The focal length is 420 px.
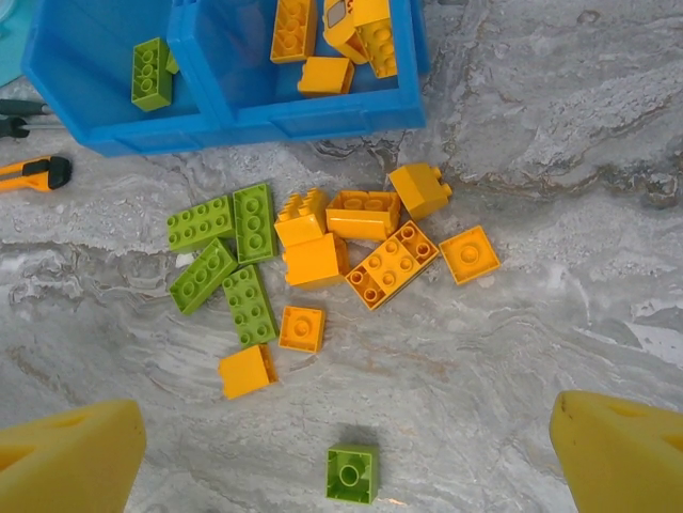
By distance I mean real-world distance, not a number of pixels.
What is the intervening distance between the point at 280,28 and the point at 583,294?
1.053 ft

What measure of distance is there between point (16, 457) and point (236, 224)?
0.288 meters

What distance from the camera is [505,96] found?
312 millimetres

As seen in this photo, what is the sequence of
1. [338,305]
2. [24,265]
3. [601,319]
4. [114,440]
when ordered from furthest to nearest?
[24,265] → [338,305] → [601,319] → [114,440]

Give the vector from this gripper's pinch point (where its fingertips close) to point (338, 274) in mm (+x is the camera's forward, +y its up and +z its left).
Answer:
(202, 23, 4)

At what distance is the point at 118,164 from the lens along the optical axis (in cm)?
42.6

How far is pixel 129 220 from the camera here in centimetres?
40.6

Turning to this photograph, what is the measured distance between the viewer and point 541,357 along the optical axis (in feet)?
0.890

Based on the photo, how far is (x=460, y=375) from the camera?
0.285 metres

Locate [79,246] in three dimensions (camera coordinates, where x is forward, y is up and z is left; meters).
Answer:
(0.421, 0.011, 0.269)

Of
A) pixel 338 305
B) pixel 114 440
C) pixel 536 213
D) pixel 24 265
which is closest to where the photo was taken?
pixel 114 440

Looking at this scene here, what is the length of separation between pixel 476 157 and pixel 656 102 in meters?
0.121

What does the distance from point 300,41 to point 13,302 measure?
398mm

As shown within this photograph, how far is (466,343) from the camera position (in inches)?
11.31

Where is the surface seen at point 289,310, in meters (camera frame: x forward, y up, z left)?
(0.324, -0.041, 0.041)

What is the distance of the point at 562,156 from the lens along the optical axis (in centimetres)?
29.1

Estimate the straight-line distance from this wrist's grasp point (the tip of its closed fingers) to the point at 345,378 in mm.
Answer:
223

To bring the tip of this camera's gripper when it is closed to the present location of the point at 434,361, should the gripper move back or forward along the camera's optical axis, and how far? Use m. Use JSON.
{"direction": "forward", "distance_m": 0.198}

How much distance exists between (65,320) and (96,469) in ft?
1.318

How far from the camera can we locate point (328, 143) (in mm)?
352

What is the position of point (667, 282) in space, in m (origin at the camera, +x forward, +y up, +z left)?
(0.257, -0.016, -0.202)

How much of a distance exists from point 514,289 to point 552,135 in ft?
0.375

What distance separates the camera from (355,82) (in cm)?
35.0

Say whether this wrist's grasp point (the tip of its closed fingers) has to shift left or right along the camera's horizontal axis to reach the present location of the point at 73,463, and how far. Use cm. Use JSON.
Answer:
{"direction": "left", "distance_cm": 4.8}

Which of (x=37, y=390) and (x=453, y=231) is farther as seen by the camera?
(x=37, y=390)

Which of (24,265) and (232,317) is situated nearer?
(232,317)
